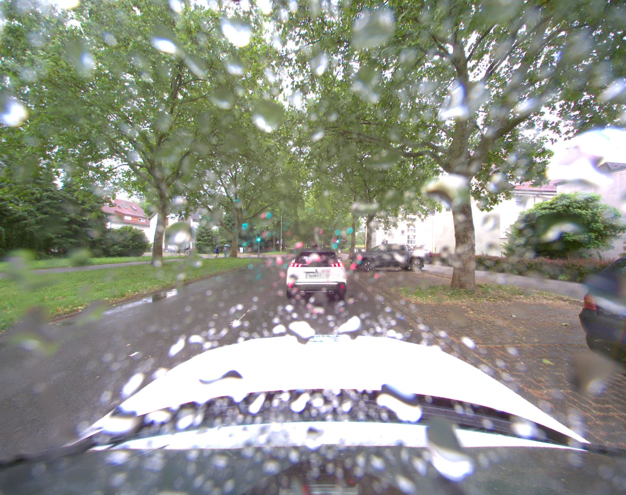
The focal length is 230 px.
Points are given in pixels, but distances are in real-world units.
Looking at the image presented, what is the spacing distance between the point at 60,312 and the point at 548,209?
2021 cm

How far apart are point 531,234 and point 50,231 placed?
38589 millimetres

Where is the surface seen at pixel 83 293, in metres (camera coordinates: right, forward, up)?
(-6.63, 6.64, -1.33)

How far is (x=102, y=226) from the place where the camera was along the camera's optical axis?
87.4 feet

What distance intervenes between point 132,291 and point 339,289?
6556 millimetres

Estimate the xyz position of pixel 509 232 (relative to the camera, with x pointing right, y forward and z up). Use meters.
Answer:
(17.84, 21.77, 1.22)

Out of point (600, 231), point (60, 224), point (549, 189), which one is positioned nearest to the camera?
point (600, 231)

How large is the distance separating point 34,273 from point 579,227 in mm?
26381

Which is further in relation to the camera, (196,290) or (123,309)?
(196,290)

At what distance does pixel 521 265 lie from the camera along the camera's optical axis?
41.0ft

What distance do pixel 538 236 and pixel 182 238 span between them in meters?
55.5

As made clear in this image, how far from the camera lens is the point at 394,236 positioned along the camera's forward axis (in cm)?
5297

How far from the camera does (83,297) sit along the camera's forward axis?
6128 millimetres

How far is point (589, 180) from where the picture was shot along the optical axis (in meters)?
15.3

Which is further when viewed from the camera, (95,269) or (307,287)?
(95,269)

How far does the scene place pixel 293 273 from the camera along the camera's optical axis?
6.50 m

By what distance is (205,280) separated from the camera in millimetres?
10938

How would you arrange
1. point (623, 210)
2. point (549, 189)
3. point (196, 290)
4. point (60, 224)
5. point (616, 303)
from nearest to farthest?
point (616, 303)
point (196, 290)
point (623, 210)
point (549, 189)
point (60, 224)

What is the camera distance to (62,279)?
28.6 ft

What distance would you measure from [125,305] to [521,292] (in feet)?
38.2

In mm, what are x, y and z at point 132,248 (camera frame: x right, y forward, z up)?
(-22781, 28896, -301)

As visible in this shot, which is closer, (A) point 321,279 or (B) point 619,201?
(A) point 321,279

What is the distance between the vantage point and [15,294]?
20.3 ft
